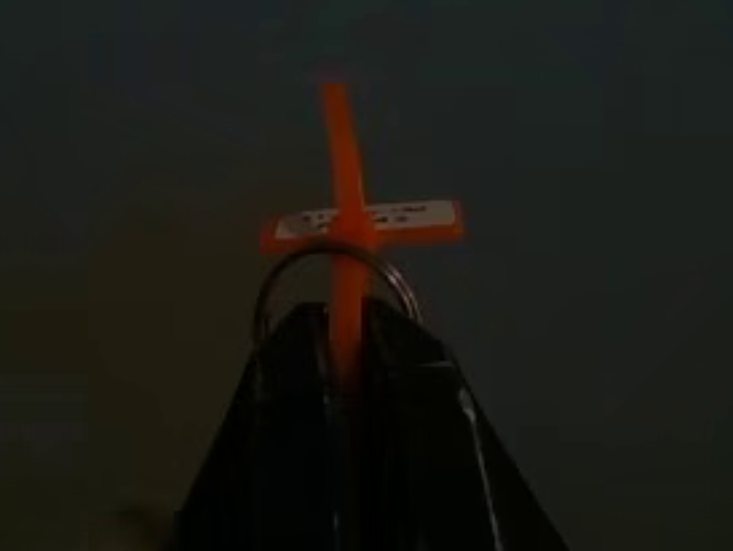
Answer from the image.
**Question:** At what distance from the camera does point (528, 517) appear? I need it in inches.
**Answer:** approx. 3.2 in

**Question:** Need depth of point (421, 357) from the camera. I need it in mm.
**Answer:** approx. 94 mm

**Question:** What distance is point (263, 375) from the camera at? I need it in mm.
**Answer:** approx. 91 mm

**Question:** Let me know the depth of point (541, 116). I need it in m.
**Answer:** approx. 0.263 m

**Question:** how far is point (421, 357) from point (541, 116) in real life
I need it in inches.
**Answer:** approx. 7.1 in

